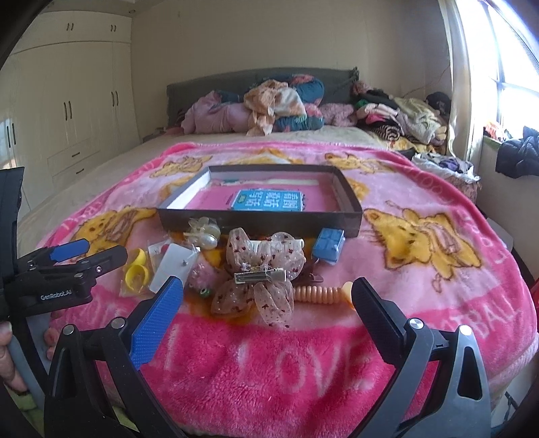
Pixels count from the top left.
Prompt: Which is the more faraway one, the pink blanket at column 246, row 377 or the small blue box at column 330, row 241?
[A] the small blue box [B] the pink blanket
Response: A

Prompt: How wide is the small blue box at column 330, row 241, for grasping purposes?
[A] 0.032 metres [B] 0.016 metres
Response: A

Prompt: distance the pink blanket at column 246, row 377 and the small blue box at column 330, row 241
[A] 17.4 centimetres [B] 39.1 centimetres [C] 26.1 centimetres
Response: A

